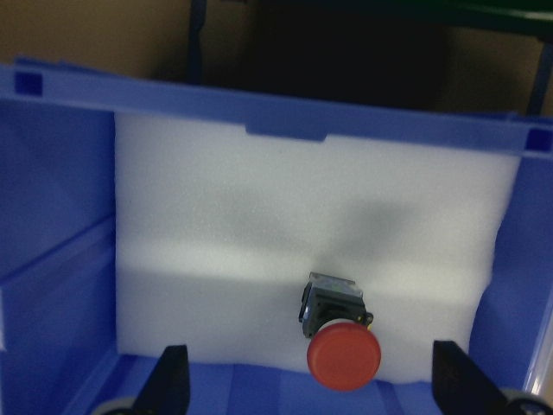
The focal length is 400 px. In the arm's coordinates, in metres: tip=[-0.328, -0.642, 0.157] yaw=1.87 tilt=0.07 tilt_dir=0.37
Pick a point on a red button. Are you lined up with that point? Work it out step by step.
Red button: pixel (344, 350)
Going straight down, the gripper lands at: (294, 258)
Error right in the picture ≈ 0.025 m
Error up in the picture ≈ -0.036 m
Picture right, in the arm's axes = (cos(yaw), sin(yaw)) = (cos(1.87), sin(1.87)) = (-0.295, 0.956)
Picture up, in the arm's axes = (-sin(yaw), cos(yaw)) = (-0.956, -0.295)
Move = error right × picture right + error up × picture up = 0.025 × (-0.295, 0.956) + (-0.036) × (-0.956, -0.295) = (0.027, 0.035) m
Goal = tip + move = (-0.328, -0.642) + (0.027, 0.035) = (-0.301, -0.607) m
Length of the move = √(0.027² + 0.035²) = 0.044 m
Lined up (within 0.02 m)? 0.044 ≥ 0.02, so no
